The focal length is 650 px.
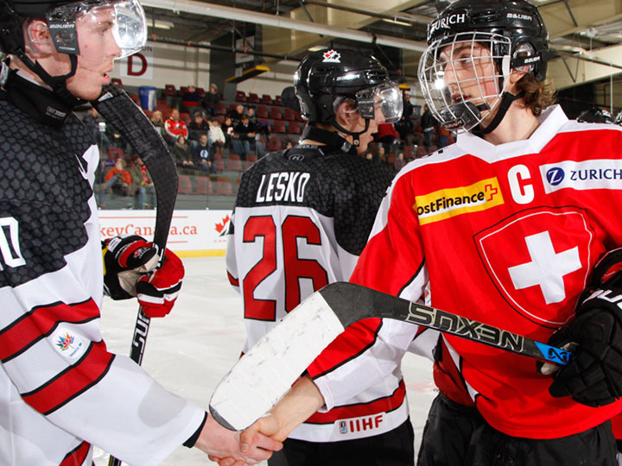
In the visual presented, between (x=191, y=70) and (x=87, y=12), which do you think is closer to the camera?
(x=87, y=12)

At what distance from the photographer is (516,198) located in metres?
1.31

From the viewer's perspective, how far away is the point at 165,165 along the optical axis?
1816mm

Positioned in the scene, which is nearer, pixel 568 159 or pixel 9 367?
pixel 9 367

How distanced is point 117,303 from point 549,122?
4780 millimetres

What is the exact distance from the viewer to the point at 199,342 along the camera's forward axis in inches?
171

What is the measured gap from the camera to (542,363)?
1247 mm

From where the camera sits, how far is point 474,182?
135cm

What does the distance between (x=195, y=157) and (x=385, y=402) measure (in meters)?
8.35

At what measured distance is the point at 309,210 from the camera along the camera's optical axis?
6.26ft

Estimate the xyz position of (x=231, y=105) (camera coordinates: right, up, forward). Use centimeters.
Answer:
(-185, 298, 1504)

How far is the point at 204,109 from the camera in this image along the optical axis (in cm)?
1434

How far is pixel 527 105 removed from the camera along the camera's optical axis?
1.46 m

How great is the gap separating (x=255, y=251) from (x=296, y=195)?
0.23m

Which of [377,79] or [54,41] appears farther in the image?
[377,79]

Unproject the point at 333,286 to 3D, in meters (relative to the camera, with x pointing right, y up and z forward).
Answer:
(0.04, -0.09, 1.08)

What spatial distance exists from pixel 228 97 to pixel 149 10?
11.0 ft

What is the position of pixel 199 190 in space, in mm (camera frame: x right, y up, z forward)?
(-1660, 634, 9537)

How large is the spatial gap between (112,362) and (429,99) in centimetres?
91

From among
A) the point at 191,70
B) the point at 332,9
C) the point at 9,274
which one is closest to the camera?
the point at 9,274

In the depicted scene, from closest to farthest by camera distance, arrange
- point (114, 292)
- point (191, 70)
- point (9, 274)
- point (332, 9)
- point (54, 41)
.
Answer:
point (9, 274), point (54, 41), point (114, 292), point (332, 9), point (191, 70)

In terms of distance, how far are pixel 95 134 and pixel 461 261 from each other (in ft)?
29.0

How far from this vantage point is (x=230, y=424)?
3.33 feet
